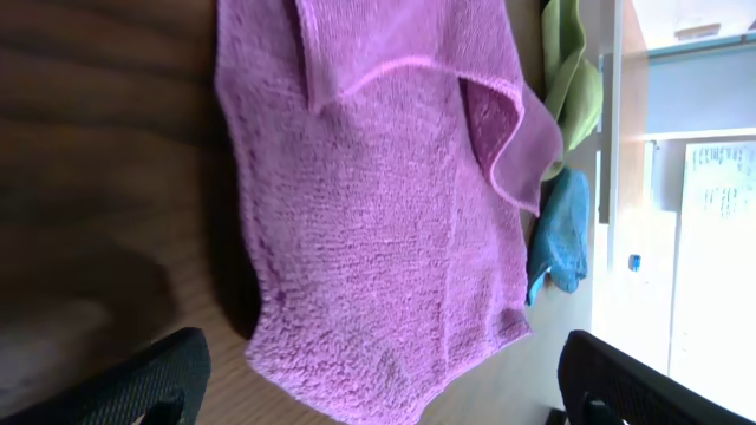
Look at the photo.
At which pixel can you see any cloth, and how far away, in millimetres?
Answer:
(x=378, y=213), 176 mm
